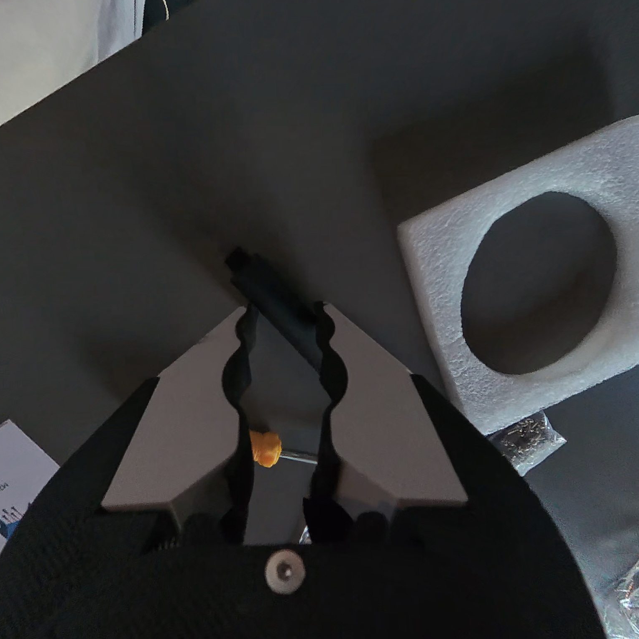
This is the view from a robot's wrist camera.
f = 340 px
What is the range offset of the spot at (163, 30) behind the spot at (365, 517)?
6.7 cm more distance.
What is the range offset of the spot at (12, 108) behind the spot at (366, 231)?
3.1 cm more distance.
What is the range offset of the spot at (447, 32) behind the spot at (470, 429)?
6.9 cm more distance.
